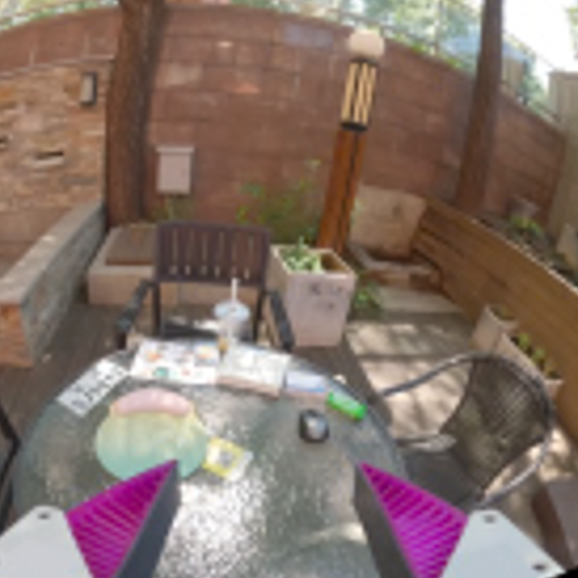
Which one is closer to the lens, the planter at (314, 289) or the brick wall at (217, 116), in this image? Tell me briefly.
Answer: The planter is the nearer one.
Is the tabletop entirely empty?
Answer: No, several items are lying on the tabletop.
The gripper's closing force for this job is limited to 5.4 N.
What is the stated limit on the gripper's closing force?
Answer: 5.4 N
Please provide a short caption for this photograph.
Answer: Cluttered glass table on a sunlit patio
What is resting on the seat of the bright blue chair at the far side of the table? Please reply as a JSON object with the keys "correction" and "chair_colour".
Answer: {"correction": "The chair at the far side of the table is not bright blue; it is dark brown.", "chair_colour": "dark brown"}
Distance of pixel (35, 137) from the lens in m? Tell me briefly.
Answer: It's roughly 2.61 meters from the lens.
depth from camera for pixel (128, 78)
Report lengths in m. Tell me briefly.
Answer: 2.53 meters or so.
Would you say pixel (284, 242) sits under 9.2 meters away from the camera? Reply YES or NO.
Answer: YES
